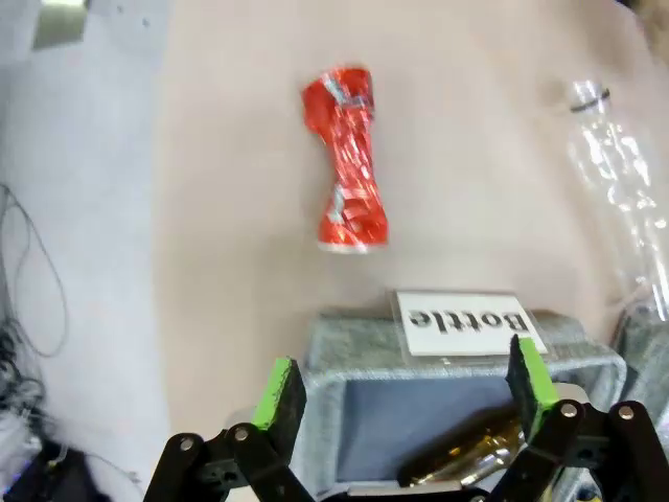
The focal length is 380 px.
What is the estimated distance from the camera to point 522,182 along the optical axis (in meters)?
0.298

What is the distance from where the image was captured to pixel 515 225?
1.002 feet

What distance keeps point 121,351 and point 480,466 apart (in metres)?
1.311

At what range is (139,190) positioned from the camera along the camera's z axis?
1.090 metres

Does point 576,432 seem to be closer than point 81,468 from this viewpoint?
Yes

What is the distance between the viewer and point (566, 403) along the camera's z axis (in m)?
0.090

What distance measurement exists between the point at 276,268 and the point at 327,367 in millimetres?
104

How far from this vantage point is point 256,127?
11.13 inches

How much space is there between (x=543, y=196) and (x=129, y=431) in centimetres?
165.0

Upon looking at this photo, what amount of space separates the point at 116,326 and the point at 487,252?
51.42 inches

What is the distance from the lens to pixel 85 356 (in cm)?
122.3

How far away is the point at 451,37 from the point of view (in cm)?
26.9

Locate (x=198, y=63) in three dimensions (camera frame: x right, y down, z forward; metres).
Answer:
(-0.111, -0.158, 0.268)

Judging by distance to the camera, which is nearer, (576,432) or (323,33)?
(576,432)

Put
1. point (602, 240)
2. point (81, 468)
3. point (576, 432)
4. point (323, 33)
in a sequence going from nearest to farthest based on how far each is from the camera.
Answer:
point (576, 432), point (323, 33), point (602, 240), point (81, 468)

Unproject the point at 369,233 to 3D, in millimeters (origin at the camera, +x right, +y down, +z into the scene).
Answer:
(23, -15, 253)

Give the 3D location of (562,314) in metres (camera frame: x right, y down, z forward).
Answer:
(0.227, 0.057, 0.327)

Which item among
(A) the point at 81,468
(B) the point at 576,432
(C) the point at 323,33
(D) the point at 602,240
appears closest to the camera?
(B) the point at 576,432

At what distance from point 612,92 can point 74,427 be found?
198.9 centimetres

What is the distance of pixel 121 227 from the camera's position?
1.115 meters

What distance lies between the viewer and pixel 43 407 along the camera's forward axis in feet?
4.146

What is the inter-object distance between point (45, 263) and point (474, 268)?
1.461 metres

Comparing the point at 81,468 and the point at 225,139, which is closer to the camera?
the point at 225,139
